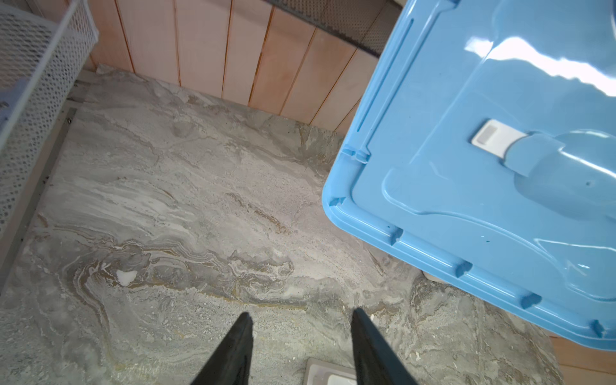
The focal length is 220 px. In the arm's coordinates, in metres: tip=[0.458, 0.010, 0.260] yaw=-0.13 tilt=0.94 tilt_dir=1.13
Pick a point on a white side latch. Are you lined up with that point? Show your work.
White side latch: at (497, 135)
Spot straight below the gripper: (229, 308)
Offset right in the picture: about 0.130 m
Offset up in the picture: about 0.104 m
Picture right, in the arm's axes = (cos(yaw), sin(yaw)) = (cos(-0.13), sin(-0.13)) = (0.992, -0.130)
Picture up, in the arm's axes = (-sin(yaw), cos(yaw)) = (0.130, 0.992)
Move = offset right * picture right + offset up * picture up = 0.130 * (0.992, -0.130) + 0.104 * (0.130, 0.992) = (0.142, 0.086) m
New position = tip + move = (0.458, 0.010) + (0.142, 0.086) = (0.600, 0.096) m
Distance to move = sqrt(0.142^2 + 0.086^2) = 0.166 m
Lined up (within 0.02 m)? 0.166 >= 0.02, so no
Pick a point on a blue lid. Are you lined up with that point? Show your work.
Blue lid: at (505, 223)
Spot straight below the gripper: (229, 308)
Offset right in the picture: about 0.180 m
Offset up in the picture: about 0.061 m
Picture right, in the arm's axes = (cos(yaw), sin(yaw)) = (cos(-0.13), sin(-0.13)) = (0.992, -0.130)
Picture up, in the arm's axes = (-sin(yaw), cos(yaw)) = (0.130, 0.992)
Move = offset right * picture right + offset up * picture up = 0.180 * (0.992, -0.130) + 0.061 * (0.130, 0.992) = (0.186, 0.037) m
New position = tip + move = (0.458, 0.010) + (0.186, 0.037) = (0.644, 0.047) m
Distance to move = sqrt(0.186^2 + 0.037^2) = 0.190 m
Lined up (within 0.02 m)? 0.190 >= 0.02, so no
